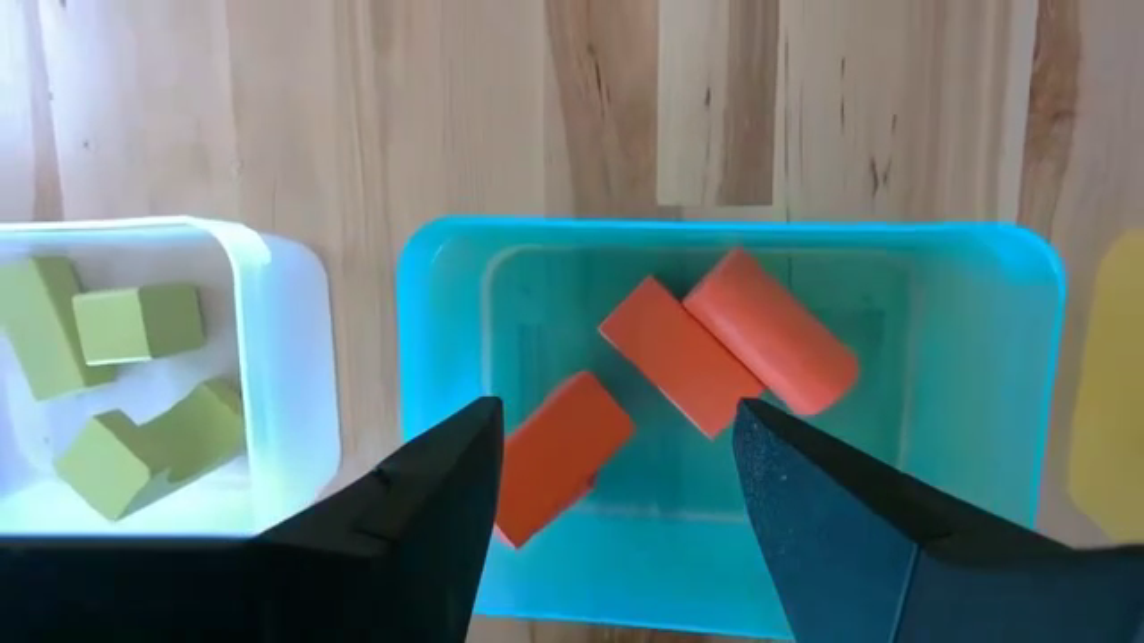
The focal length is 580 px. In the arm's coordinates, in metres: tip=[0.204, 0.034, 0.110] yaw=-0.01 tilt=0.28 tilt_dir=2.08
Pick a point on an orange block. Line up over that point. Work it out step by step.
Orange block: pixel (653, 331)
Going straight down, the gripper lands at: (645, 350)
Error right in the image ≈ 0.003 m
Error up in the image ≈ 0.006 m
Image right, in the arm's axes = (cos(yaw), sin(yaw)) = (cos(-0.01), sin(-0.01)) = (1.000, -0.010)
Image up, in the arm's axes = (-sin(yaw), cos(yaw)) = (0.010, 1.000)
Move = error right × image right + error up × image up = 0.003 × (1.000, -0.010) + 0.006 × (0.010, 1.000) = (0.003, 0.006) m
Goal = tip + move = (0.204, 0.034) + (0.003, 0.006) = (0.207, 0.040) m
Distance to move = √(0.003² + 0.006²) = 0.007 m
Lined up before moving (within 0.02 m)? 0.007 < 0.02, so yes
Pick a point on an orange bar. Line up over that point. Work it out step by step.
Orange bar: pixel (578, 429)
Going straight down, the gripper lands at: (645, 350)
Error right in the image ≈ -0.024 m
Error up in the image ≈ -0.028 m
Image right, in the arm's axes = (cos(yaw), sin(yaw)) = (cos(-0.01), sin(-0.01)) = (1.000, -0.010)
Image up, in the arm's axes = (-sin(yaw), cos(yaw)) = (0.010, 1.000)
Move = error right × image right + error up × image up = -0.024 × (1.000, -0.010) + (-0.028) × (0.010, 1.000) = (-0.024, -0.028) m
Goal = tip + move = (0.204, 0.034) + (-0.024, -0.028) = (0.180, 0.006) m
Distance to move = √((-0.024)² + (-0.028)²) = 0.037 m
Lined up before moving (within 0.02 m)? 0.037 ≥ 0.02, so no
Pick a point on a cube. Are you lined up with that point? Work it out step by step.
Cube: pixel (140, 322)
Going straight down, the gripper lands at: (645, 350)
Error right in the image ≈ -0.199 m
Error up in the image ≈ 0.008 m
Image right, in the arm's axes = (cos(yaw), sin(yaw)) = (cos(-0.01), sin(-0.01)) = (1.000, -0.010)
Image up, in the arm's axes = (-sin(yaw), cos(yaw)) = (0.010, 1.000)
Move = error right × image right + error up × image up = -0.199 × (1.000, -0.010) + 0.008 × (0.010, 1.000) = (-0.199, 0.010) m
Goal = tip + move = (0.204, 0.034) + (-0.199, 0.010) = (0.005, 0.044) m
Distance to move = √((-0.199)² + 0.010²) = 0.199 m
Lined up (within 0.02 m)? 0.199 ≥ 0.02, so no
